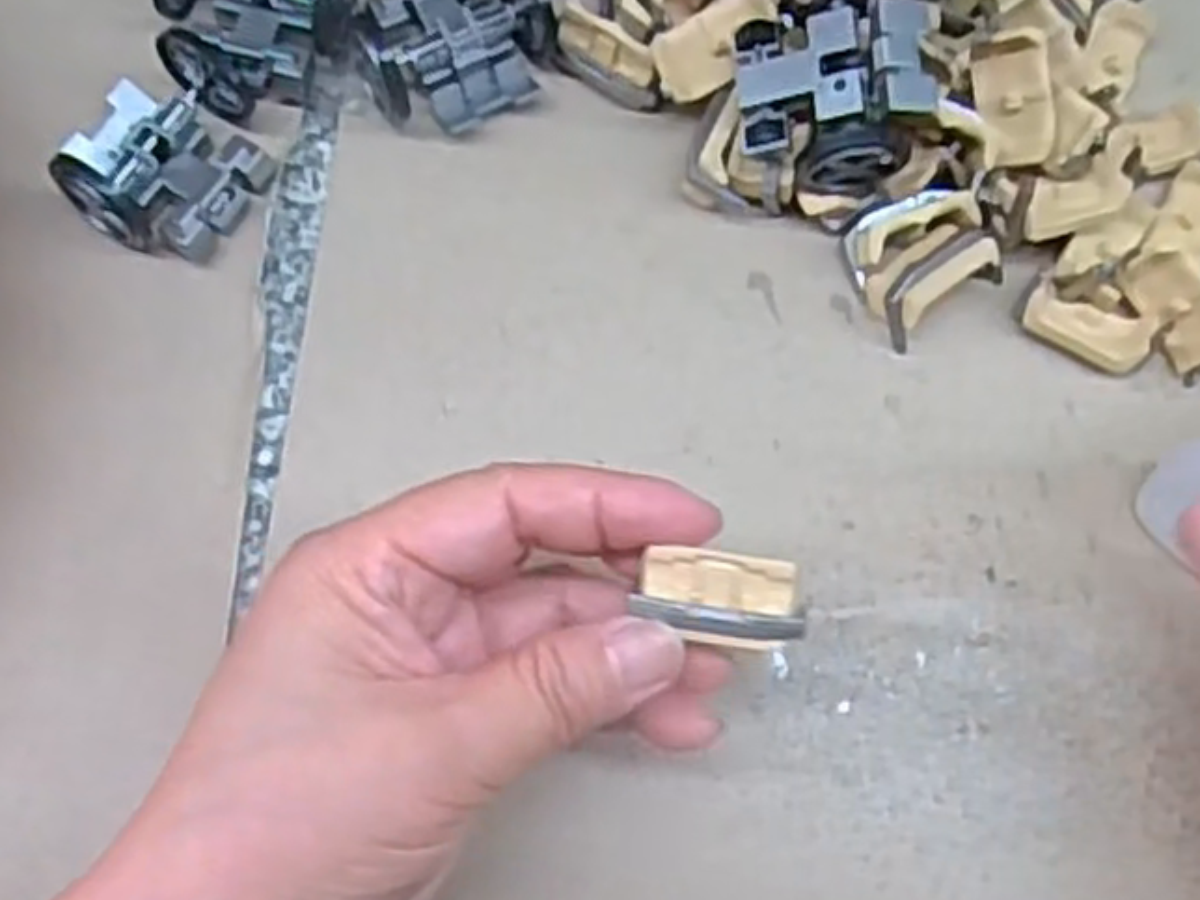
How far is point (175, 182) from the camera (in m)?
0.320
